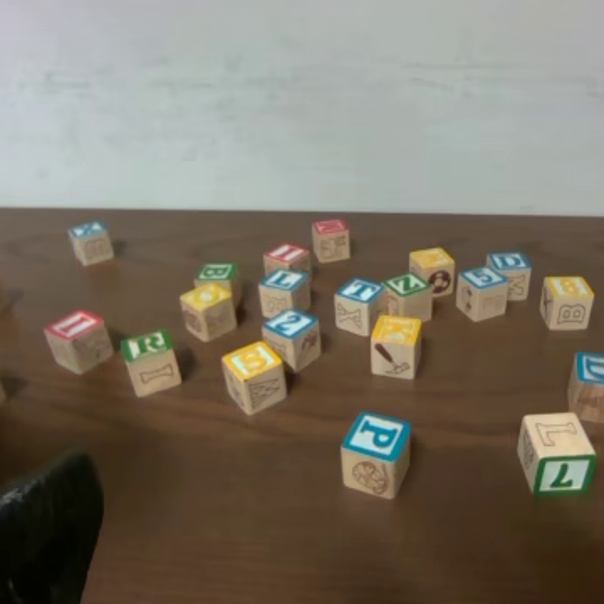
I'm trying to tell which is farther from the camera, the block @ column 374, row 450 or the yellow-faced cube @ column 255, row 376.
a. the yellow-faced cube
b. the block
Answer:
a.
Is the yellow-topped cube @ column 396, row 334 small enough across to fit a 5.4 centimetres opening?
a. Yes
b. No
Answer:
a.
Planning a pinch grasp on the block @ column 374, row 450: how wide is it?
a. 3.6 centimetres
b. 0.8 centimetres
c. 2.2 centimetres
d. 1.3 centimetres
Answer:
a.
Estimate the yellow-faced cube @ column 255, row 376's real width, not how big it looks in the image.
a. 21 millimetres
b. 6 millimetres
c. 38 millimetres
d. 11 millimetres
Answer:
c.
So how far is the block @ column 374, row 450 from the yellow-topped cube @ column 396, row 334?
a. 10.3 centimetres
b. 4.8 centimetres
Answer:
a.
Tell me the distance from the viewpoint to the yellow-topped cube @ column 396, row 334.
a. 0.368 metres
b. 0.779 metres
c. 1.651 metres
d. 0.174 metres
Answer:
a.
